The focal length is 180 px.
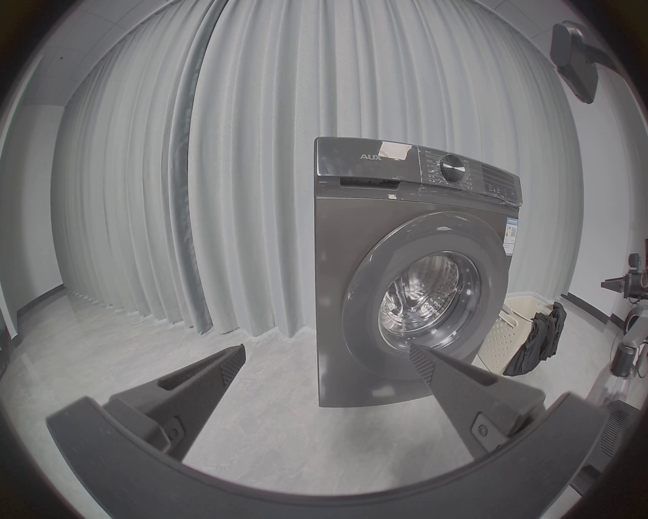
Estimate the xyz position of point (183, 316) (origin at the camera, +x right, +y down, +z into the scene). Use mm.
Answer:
(-863, 353, 883)

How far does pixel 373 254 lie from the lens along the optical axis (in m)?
0.336

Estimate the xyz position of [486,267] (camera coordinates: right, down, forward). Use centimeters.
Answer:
(41.1, 2.1, 34.5)

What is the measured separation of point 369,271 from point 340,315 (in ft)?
0.450

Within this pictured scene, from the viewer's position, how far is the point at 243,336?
36.85 inches

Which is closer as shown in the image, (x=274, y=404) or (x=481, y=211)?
(x=481, y=211)

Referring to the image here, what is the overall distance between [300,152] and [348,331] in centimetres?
77.3

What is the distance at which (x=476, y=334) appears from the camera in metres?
0.394

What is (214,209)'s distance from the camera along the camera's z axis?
777mm

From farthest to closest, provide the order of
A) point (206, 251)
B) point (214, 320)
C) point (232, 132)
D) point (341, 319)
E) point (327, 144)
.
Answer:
point (214, 320) → point (206, 251) → point (232, 132) → point (341, 319) → point (327, 144)

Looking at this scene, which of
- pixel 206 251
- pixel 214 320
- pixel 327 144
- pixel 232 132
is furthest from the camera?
pixel 214 320

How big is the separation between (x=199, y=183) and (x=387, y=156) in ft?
2.718

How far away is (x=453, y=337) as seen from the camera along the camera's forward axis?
0.420m

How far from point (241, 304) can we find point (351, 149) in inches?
35.48

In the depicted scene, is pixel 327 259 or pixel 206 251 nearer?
pixel 327 259

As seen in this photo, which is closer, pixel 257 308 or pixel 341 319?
pixel 341 319

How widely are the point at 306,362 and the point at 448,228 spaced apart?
805 millimetres

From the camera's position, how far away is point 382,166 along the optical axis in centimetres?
31.1

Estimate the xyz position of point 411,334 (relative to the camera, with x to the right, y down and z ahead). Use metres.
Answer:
(0.280, 0.237, 0.496)

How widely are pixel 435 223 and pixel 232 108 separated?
92.7 centimetres

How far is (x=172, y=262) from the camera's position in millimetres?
792

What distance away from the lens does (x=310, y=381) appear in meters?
0.672

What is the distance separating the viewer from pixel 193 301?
2.742 ft
